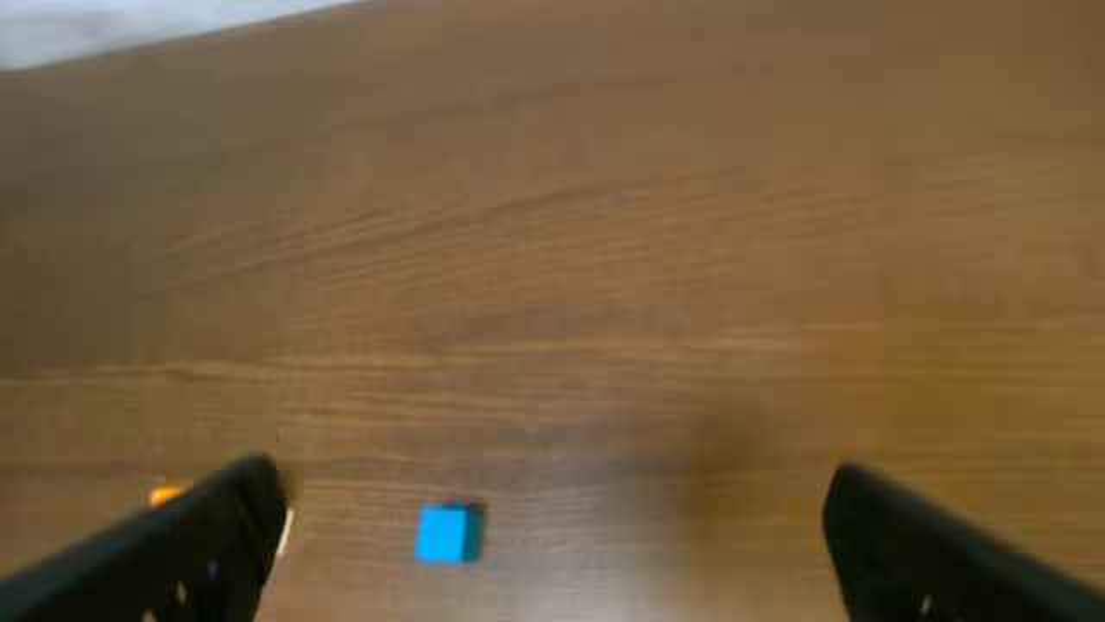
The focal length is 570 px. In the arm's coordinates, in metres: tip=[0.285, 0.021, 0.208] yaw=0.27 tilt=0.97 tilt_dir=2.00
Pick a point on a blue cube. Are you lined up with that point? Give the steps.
Blue cube: pixel (451, 526)
Where the gripper would land, going straight down: (647, 560)
Error right in the image ≈ -0.100 m
Error up in the image ≈ 0.014 m
Image right, in the arm's axes = (cos(yaw), sin(yaw)) = (cos(0.27), sin(0.27)) = (0.964, 0.267)
Image up, in the arm's axes = (-sin(yaw), cos(yaw)) = (-0.267, 0.964)
Move = error right × image right + error up × image up = -0.100 × (0.964, 0.267) + 0.014 × (-0.267, 0.964) = (-0.100, -0.013) m
New position = tip + move = (0.285, 0.021) + (-0.100, -0.013) = (0.185, 0.008) m
Distance to move = √((-0.100)² + (-0.013)²) = 0.101 m
Lined up (within 0.02 m)? 0.101 ≥ 0.02, so no
